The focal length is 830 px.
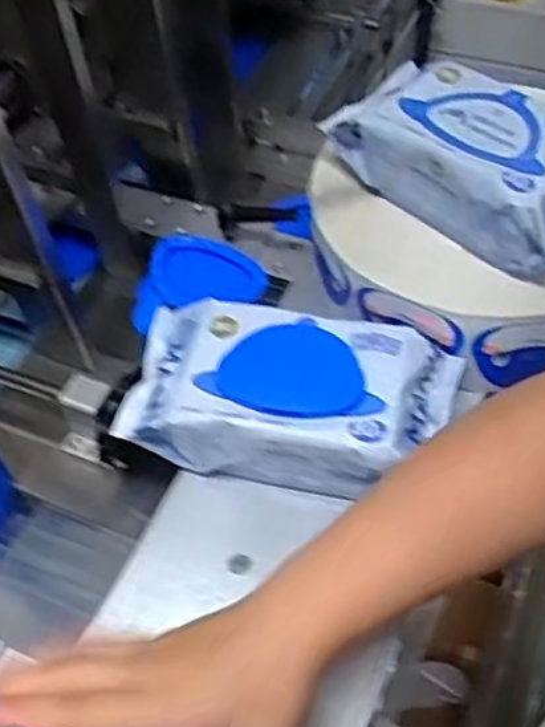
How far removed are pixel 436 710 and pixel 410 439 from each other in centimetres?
87.4

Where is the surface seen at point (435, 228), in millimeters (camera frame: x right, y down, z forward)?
(123, -101, 617)

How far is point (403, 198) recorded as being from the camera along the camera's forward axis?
0.626 meters

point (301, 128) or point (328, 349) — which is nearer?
point (328, 349)

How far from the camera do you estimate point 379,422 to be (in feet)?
1.710

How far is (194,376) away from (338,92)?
64.5 centimetres

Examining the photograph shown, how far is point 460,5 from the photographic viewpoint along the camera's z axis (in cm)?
122.4

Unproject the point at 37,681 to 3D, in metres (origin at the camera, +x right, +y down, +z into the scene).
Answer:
(-0.108, 0.147, 0.396)

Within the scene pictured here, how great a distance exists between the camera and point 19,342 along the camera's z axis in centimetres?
75.1

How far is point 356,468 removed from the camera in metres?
0.530

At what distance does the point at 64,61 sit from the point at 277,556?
36.5 centimetres

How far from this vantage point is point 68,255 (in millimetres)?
788

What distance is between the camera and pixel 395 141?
0.589 meters

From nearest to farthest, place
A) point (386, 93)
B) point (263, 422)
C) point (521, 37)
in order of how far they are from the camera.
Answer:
point (263, 422) < point (386, 93) < point (521, 37)

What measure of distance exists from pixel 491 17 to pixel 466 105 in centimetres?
73.4

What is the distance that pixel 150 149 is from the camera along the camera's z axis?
0.778m

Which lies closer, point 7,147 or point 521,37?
point 7,147

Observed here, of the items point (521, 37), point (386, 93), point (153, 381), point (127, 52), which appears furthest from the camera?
point (521, 37)

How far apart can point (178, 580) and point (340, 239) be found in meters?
0.260

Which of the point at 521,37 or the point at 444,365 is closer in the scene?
the point at 444,365

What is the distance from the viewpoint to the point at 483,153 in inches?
22.29

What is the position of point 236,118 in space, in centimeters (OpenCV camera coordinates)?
(-3.7, -25.3, 85.3)

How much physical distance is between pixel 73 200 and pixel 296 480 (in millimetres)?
341
